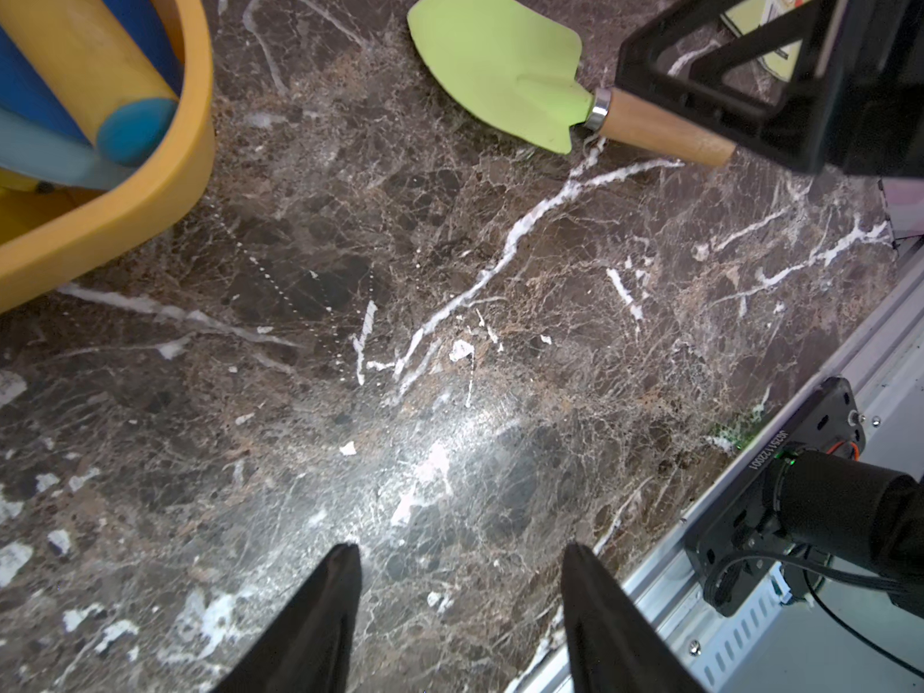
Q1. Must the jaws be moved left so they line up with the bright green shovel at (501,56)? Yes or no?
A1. no

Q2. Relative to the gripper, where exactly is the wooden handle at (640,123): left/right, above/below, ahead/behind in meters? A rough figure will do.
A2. right by 0.09 metres, up by 0.09 metres, forward by 0.17 metres

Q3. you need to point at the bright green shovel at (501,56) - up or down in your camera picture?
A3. up

